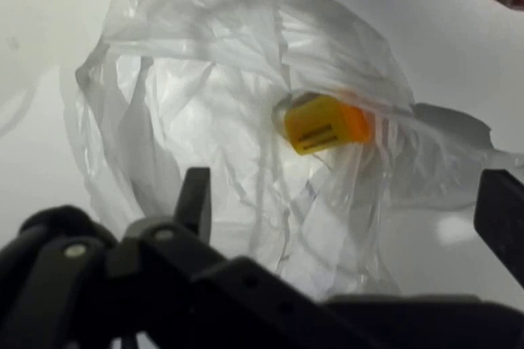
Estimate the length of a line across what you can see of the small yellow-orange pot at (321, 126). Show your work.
True size: about 6.6 cm
Edge pixels: (285, 129), (365, 114)
Apparent size = sqrt((365 - 285)^2 + (129 - 114)^2) = 81 px
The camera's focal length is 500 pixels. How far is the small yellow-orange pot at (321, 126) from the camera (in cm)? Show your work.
Distance from the camera = focal length * true size / apparent size = 500 * 6.6 / 81 = 40.7 cm
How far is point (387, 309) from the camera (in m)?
0.09
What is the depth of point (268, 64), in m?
0.33
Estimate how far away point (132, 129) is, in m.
0.40
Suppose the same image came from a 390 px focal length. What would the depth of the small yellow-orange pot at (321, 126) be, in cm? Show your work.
Distance from the camera = focal length * true size / apparent size = 390 * 6.6 / 81 = 31.8 cm
